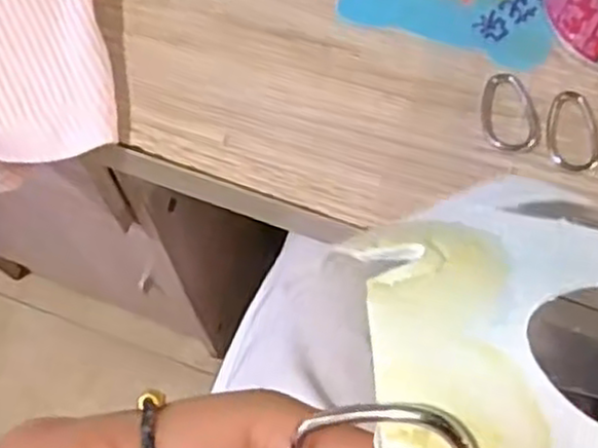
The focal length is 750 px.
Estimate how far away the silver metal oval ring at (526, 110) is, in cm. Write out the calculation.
Edge pixels: (509, 72), (509, 152)
True size ≈ 3.0 cm
Apparent size = 152 − 72 = 80 px
Distance = focal length × true size / apparent size = 750 × 3.0 / 80 = 28.1 cm
